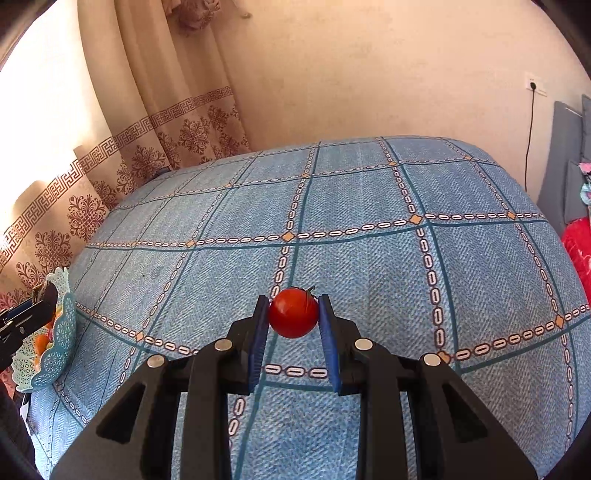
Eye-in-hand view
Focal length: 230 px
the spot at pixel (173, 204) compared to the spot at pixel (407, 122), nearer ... spot at pixel (173, 204)
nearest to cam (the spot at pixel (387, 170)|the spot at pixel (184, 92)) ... spot at pixel (387, 170)
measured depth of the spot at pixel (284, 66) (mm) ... 780
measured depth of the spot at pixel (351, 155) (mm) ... 344
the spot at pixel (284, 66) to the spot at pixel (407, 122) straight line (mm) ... 599
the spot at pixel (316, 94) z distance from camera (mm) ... 844
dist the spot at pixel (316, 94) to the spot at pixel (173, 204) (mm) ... 827
